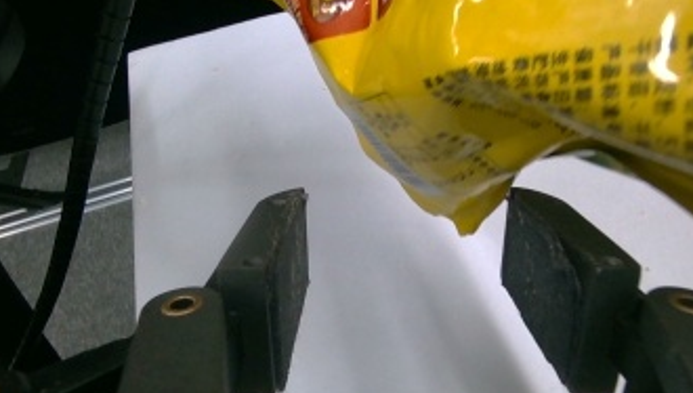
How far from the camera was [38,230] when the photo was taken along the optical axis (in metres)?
1.120

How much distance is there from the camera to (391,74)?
0.089m

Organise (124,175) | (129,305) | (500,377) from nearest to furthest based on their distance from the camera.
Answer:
(500,377), (129,305), (124,175)

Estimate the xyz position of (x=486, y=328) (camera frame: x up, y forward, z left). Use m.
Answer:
(-0.053, 0.180, -0.056)

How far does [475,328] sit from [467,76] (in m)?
0.134

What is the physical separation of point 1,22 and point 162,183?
0.333 feet

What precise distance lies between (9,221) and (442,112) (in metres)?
1.356

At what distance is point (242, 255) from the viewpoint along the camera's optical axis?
0.078m

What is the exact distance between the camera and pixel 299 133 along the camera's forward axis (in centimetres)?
26.9

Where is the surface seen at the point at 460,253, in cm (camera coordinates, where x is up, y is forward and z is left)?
(-2.6, 20.4, -5.2)

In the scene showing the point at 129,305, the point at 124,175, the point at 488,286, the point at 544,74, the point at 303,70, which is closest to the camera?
the point at 544,74

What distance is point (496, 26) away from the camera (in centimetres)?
7.0

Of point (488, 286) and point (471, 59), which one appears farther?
point (488, 286)

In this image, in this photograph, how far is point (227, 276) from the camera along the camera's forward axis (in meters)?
0.073

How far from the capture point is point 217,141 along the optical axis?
0.273 meters

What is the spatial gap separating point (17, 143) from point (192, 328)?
4.623 ft

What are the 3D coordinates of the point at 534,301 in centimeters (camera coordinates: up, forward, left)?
(-2.1, 8.8, -3.7)

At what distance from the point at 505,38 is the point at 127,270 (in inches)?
43.51

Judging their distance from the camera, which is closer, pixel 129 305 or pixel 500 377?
pixel 500 377

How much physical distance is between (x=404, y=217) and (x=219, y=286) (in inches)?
6.10

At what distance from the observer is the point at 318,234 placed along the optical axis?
22.1 cm

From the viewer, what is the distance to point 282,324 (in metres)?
0.079
